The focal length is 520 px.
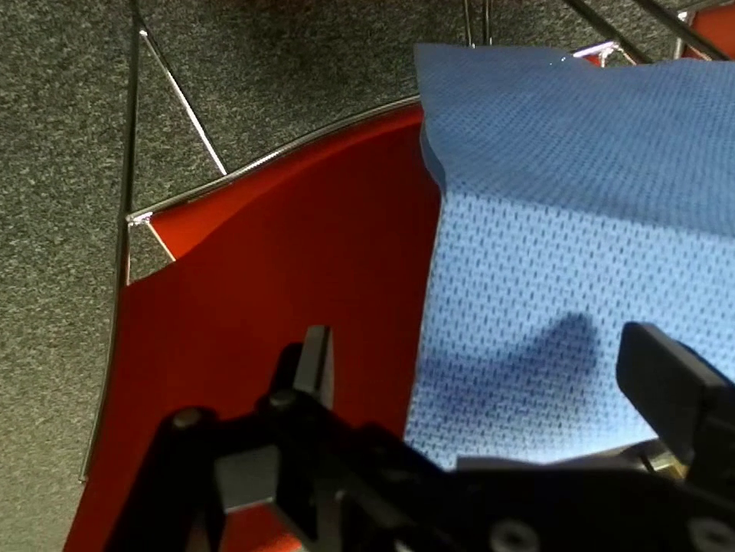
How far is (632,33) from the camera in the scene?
90.9 centimetres

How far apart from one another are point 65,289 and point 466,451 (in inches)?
42.00

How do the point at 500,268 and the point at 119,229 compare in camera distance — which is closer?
the point at 500,268

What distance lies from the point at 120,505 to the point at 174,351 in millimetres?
96

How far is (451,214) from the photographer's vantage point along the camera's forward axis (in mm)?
163

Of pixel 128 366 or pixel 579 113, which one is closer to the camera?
pixel 579 113

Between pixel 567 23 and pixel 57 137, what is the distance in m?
0.855

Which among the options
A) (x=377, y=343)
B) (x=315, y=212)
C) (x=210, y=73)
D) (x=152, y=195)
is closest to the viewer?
(x=377, y=343)

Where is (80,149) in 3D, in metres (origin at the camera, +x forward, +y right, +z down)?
(0.844, -0.462, -0.203)

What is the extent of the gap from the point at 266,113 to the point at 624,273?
796 mm

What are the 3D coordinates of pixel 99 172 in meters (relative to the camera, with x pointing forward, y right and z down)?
(0.881, -0.449, -0.173)

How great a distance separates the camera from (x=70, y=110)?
2.616 ft

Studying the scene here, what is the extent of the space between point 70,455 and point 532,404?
1.619 metres

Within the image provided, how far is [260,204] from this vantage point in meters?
0.381

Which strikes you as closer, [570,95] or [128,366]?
[570,95]

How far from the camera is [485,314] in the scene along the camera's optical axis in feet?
0.551

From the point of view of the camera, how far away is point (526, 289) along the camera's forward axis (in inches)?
6.60

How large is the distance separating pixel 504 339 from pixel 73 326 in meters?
1.163

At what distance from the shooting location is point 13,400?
4.053 ft

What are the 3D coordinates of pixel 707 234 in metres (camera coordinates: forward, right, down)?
(0.172, 0.112, -0.014)

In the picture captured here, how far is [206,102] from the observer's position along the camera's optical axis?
2.750 feet

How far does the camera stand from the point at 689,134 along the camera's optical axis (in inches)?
9.87

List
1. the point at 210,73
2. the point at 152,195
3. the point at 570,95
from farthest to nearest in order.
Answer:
the point at 152,195, the point at 210,73, the point at 570,95
